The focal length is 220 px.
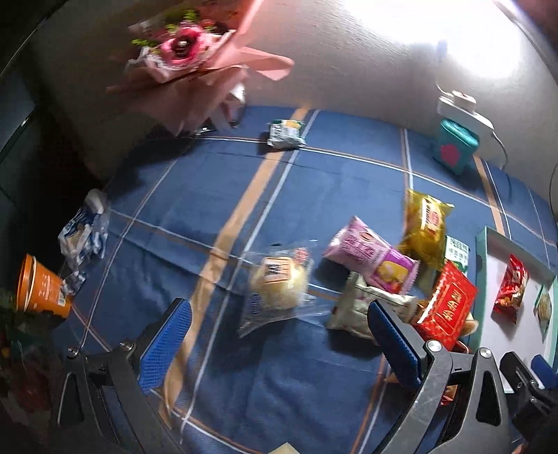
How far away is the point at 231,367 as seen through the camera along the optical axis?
0.20 metres

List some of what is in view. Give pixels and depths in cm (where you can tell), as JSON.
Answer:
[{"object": "pale packet", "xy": [363, 306]}, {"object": "pink packet", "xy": [371, 258], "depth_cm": 21.0}, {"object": "blue-white wrapper", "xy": [84, 231]}, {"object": "clear bag", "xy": [279, 283]}, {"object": "small green packet", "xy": [284, 133], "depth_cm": 34.0}, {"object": "pink bouquet", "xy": [195, 63], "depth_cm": 22.4}]

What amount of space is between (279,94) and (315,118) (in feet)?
0.37

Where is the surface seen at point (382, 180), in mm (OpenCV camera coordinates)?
(162, -92, 297)

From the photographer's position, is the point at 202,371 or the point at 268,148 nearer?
the point at 202,371

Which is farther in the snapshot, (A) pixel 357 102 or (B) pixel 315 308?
(A) pixel 357 102

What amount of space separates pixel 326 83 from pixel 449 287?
0.43 meters

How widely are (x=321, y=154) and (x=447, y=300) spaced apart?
0.949 feet

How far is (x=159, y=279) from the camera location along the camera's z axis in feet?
0.85

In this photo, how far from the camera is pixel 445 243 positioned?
0.22m

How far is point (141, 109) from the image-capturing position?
236mm

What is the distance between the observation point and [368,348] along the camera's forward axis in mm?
193

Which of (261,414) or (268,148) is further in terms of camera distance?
(268,148)

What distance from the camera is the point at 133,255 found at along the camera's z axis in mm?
286

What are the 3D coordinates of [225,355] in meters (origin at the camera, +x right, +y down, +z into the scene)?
(-0.058, 0.127, 0.207)

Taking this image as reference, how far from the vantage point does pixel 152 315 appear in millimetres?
236

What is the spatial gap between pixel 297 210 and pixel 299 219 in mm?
15

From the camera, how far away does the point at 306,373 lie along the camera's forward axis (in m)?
0.19
